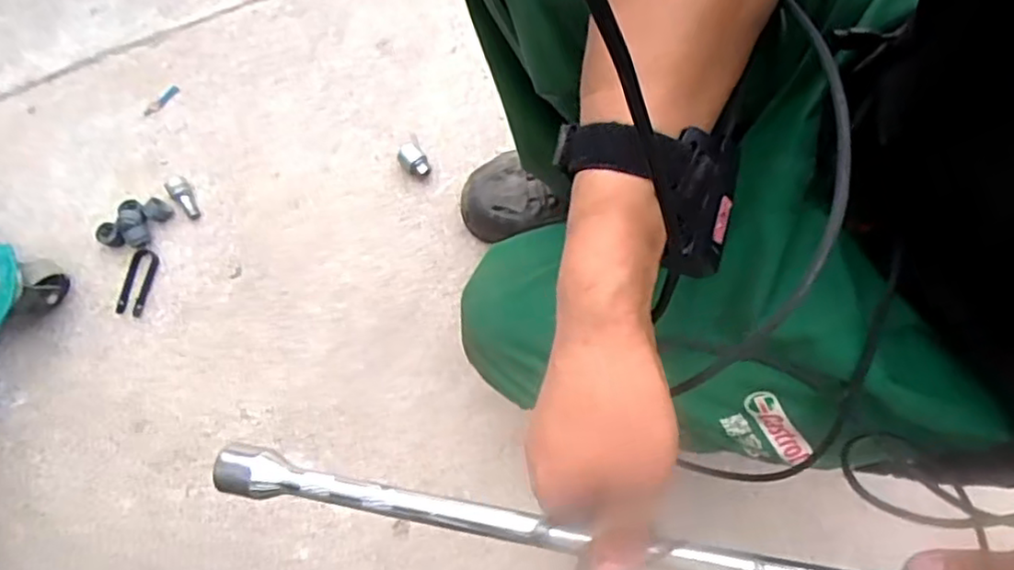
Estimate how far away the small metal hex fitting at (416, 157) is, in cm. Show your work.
Edge pixels: (401, 145), (426, 176)
Actual size ≈ 4.7 cm
Size in pixels = √((426 - 401)² + (176 - 145)²) = 40 px
Focal length ≈ 670 px
Distance from the camera = focal length × actual size / size in pixels = 670 × 4.7 / 40 = 78.7 cm
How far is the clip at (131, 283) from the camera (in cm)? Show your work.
Edge pixels: (143, 248), (121, 314)
Actual size ≈ 7.8 cm
Size in pixels = √((143 - 121)² + (314 - 248)²) = 70 px
Distance from the camera = focal length × actual size / size in pixels = 670 × 7.8 / 70 = 74.7 cm
